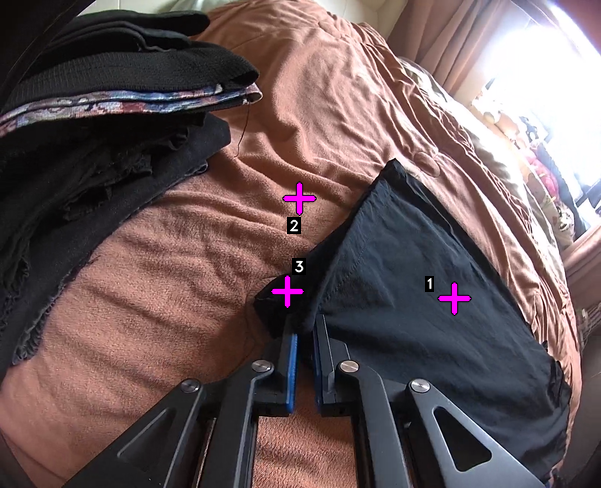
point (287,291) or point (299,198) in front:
point (287,291)
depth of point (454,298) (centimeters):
18.3
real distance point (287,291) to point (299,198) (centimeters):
9.1
